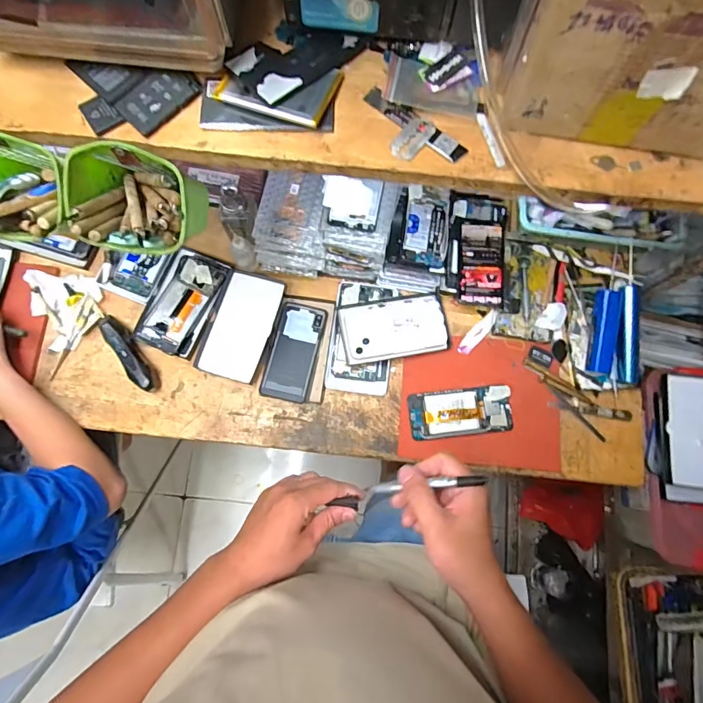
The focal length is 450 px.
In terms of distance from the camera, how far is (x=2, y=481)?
1.844 feet

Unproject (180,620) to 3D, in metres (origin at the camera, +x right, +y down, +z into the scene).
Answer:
(-0.150, 0.236, 0.392)

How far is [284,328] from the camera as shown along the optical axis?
72.9cm

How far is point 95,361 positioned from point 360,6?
0.629 metres

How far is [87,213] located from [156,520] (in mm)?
1127

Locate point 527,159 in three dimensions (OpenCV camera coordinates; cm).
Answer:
(14.5, -15.8, 36.8)

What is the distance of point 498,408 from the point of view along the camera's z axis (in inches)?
27.66

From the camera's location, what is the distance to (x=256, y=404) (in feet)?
2.333

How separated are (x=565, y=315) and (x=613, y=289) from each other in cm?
8.2

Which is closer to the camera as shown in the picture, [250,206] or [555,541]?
[250,206]

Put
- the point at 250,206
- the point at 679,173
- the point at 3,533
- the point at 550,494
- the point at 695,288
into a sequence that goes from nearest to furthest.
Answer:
1. the point at 679,173
2. the point at 3,533
3. the point at 250,206
4. the point at 695,288
5. the point at 550,494

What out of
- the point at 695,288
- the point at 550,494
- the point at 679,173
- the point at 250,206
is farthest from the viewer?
the point at 550,494

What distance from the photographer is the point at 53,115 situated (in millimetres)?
368

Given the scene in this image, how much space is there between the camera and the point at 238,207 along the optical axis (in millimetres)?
680

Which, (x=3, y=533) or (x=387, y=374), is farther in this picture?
(x=387, y=374)

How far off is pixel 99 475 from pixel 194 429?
0.152m

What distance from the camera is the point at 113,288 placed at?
739mm

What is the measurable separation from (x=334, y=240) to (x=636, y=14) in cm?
44.7

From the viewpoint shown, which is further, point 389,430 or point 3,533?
point 389,430

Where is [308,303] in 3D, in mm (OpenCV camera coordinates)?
(-72, -80, 748)

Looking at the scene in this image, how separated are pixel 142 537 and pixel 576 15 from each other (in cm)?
143.6

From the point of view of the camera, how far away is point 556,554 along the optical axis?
3.782ft

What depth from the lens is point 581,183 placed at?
0.364 meters
